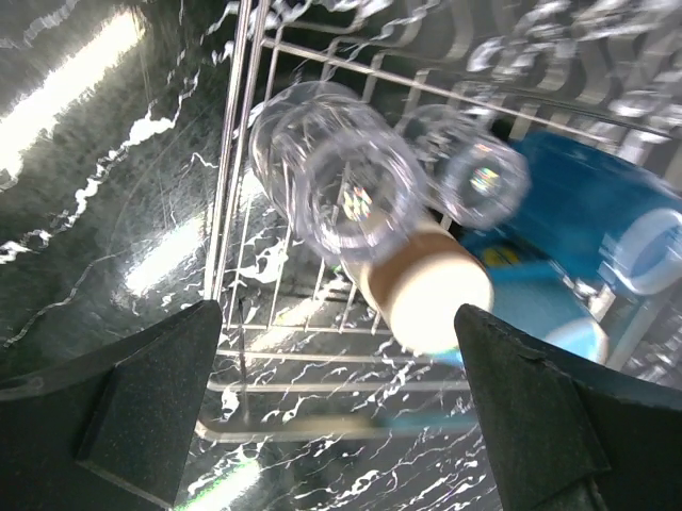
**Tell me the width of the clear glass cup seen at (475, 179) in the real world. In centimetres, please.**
5.1

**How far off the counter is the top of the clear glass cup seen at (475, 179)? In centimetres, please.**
10.0

